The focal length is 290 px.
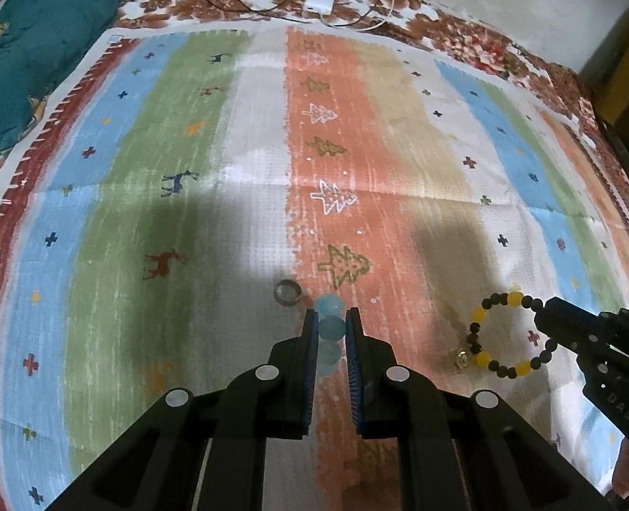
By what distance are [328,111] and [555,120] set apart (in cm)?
76.7

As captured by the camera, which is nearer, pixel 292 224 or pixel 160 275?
pixel 160 275

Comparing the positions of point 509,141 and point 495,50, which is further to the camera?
point 495,50

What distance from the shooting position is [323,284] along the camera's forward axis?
221mm

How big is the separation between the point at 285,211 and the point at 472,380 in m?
0.216

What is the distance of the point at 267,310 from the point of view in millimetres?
203

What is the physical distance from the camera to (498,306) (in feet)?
0.788

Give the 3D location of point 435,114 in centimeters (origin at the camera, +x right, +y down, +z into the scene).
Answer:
(18.2, -21.4, 37.7)

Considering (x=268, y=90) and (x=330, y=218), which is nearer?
(x=330, y=218)

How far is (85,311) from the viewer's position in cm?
17.0

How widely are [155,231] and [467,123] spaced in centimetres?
45.7

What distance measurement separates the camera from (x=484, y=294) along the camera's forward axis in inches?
9.56

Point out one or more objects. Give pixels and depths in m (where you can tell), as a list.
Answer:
- small silver ring (287,292)
- striped cloth (255,149): 0.272 m
- pale blue bead bracelet (330,329)
- floral bedspread (468,45): 0.579 m
- white charger (319,3): 0.517 m
- teal garment (10,78)

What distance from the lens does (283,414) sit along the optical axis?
0.064 metres

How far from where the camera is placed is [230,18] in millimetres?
441

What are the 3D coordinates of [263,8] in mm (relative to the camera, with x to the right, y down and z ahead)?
(-127, -560, 479)

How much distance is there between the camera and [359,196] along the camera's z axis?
26.9cm

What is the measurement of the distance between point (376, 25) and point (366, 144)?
46.9cm
